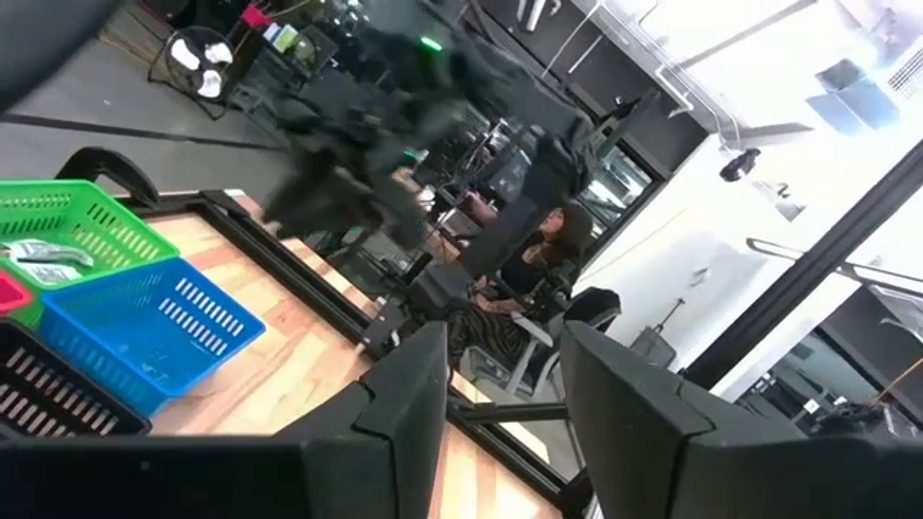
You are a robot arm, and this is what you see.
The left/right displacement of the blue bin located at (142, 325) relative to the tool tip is 0.309m to the left.
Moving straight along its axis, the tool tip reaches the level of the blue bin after 0.286m.
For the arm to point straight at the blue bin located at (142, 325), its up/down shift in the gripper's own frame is 0.144m down.
